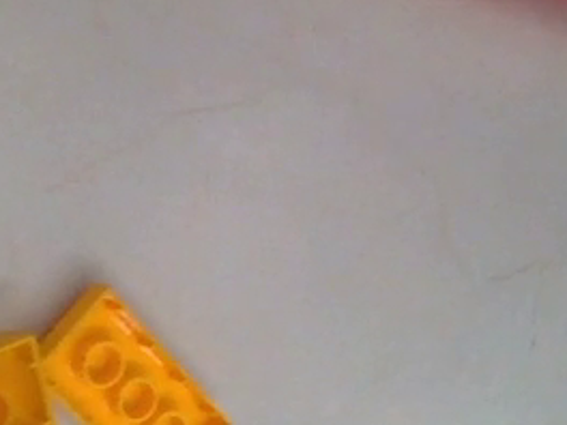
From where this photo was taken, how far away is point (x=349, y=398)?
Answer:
Roughly 12.3 inches.
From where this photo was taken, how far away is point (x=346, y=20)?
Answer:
Roughly 11.9 inches.
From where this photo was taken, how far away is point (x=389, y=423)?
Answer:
Roughly 12.9 inches.
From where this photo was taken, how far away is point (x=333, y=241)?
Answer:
Roughly 11.9 inches.
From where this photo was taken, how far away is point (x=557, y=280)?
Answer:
Roughly 15.6 inches.
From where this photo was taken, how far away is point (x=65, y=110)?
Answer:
Roughly 9.2 inches.
